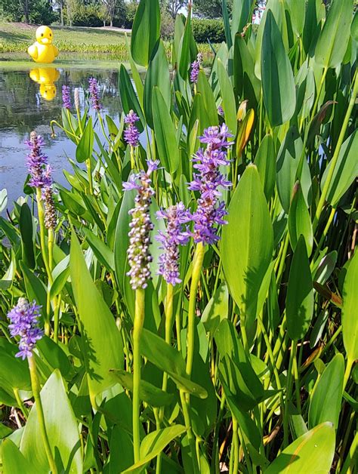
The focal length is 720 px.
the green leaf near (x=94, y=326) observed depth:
71.0 centimetres
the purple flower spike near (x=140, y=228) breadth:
2.1 centimetres
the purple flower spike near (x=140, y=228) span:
12.0 centimetres
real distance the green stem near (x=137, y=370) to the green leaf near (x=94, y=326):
6.3 centimetres
